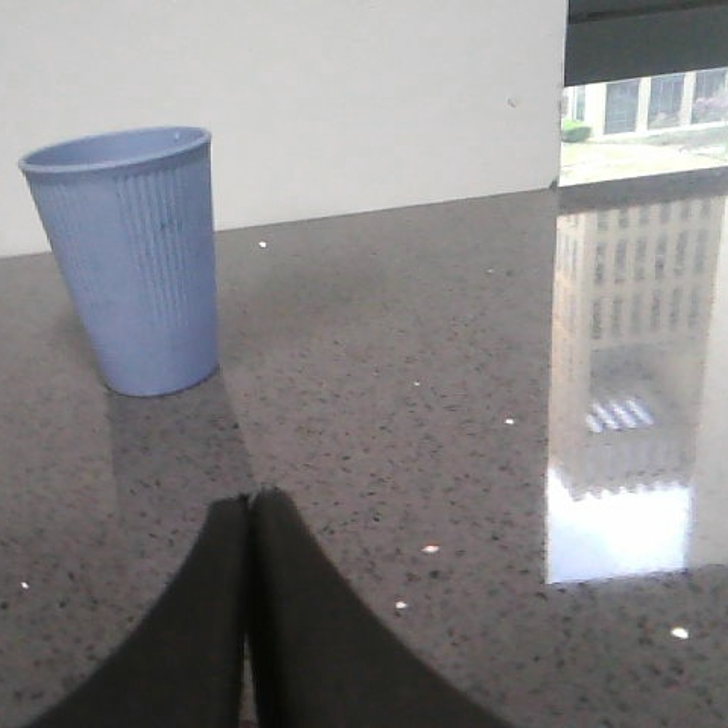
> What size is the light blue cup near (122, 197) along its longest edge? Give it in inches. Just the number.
5.0
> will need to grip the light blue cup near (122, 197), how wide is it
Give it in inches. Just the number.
2.6
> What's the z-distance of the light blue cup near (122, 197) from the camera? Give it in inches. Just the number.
11.5
